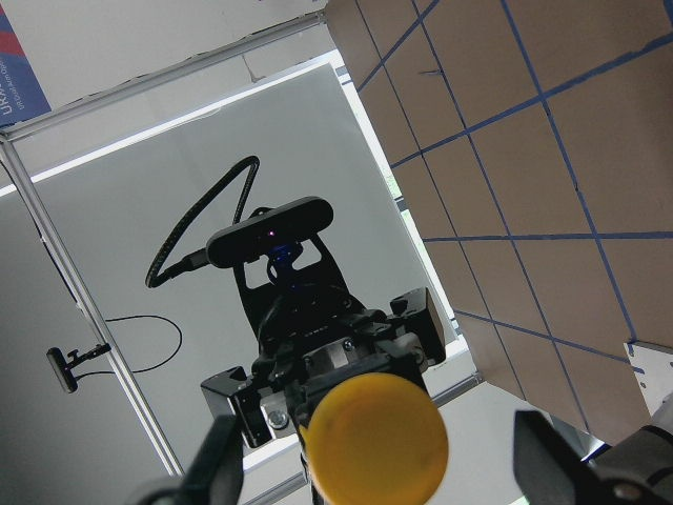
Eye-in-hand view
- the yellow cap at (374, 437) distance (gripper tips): 25 millimetres
